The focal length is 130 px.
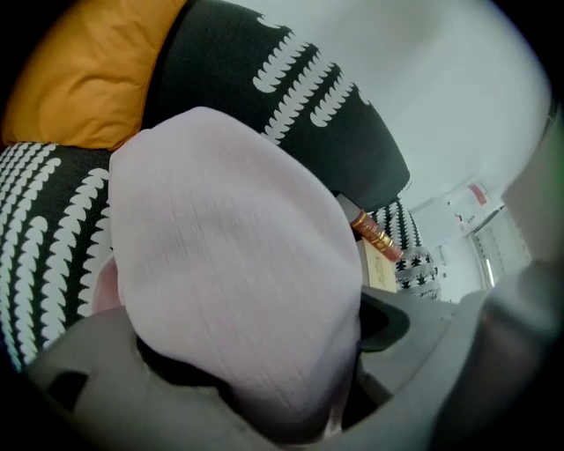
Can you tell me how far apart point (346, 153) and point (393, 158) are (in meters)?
0.220

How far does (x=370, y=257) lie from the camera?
302 millimetres

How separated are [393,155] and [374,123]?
0.163 metres

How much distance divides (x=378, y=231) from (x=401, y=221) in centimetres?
31.2

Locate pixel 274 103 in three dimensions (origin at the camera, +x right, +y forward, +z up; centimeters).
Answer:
(-1.6, 21.0, 23.9)

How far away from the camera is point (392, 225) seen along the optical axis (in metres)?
0.500

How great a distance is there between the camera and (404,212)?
1.577ft

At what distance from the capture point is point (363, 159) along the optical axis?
0.344 m

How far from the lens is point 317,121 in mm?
249

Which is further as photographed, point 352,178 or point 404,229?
point 404,229

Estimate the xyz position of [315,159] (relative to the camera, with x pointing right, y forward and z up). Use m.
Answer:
(0.085, 0.326, 0.169)

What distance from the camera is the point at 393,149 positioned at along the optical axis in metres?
0.341

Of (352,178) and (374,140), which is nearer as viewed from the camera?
(374,140)

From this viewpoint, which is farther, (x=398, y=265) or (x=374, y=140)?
(x=398, y=265)

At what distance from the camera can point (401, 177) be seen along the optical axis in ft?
1.399

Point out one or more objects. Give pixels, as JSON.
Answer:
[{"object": "cloth", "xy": [230, 273]}]

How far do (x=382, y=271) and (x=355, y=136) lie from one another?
1.249ft

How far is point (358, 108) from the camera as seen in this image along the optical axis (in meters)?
0.236
